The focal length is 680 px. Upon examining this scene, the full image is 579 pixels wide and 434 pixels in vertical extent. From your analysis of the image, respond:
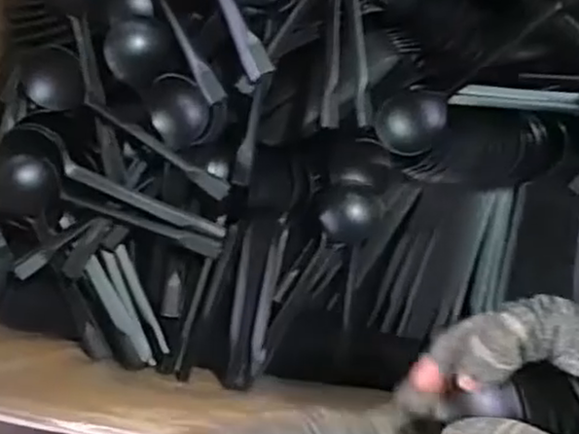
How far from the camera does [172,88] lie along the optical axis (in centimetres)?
37.9

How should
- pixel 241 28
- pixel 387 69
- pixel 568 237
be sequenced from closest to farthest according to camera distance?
pixel 241 28 → pixel 387 69 → pixel 568 237

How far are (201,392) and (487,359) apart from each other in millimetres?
197

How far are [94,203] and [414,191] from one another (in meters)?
0.19

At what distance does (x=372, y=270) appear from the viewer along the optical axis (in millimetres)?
425

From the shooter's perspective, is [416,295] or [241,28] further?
[416,295]

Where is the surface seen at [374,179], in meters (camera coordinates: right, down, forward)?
(0.049, -0.023, 0.418)

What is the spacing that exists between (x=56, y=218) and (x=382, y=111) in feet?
0.68

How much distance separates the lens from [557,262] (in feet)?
1.46

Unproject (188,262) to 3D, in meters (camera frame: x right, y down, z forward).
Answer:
(-0.063, 0.027, 0.413)

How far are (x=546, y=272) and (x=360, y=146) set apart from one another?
0.14 m

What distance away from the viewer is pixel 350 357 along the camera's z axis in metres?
0.42

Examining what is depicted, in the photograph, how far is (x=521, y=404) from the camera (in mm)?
260

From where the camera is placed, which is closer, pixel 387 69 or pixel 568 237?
pixel 387 69

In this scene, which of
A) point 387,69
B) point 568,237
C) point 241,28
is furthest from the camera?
point 568,237

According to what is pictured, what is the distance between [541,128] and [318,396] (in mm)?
205

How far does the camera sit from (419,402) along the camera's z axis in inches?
11.38

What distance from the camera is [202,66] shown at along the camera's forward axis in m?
0.37

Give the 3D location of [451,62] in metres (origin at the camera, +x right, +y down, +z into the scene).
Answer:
(0.091, -0.089, 0.401)

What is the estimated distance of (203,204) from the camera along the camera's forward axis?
40.8 cm

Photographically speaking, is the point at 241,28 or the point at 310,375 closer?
the point at 241,28

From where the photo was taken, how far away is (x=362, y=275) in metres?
0.42

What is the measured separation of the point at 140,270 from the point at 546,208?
0.832 feet
